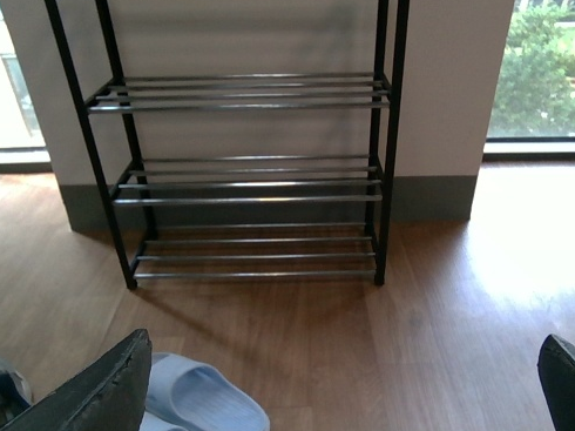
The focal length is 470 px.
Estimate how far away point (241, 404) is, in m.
0.658
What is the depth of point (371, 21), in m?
0.842
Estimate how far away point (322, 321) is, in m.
0.830
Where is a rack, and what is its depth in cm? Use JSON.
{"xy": [256, 247], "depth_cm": 102.6}
